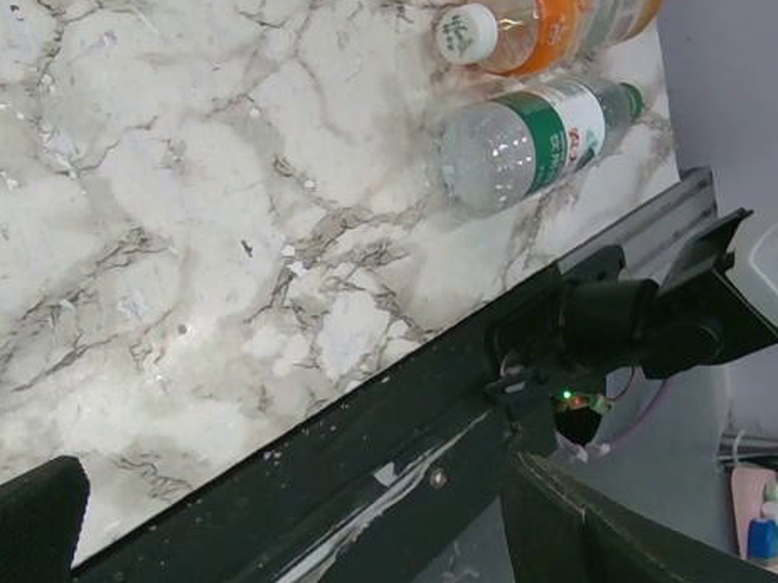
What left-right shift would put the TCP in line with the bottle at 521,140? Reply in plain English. I'd say 0.116 meters to the right.
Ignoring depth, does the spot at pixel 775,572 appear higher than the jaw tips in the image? No.
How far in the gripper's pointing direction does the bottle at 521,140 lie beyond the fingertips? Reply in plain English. 0.272 meters ahead.
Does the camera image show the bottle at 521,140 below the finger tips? No.
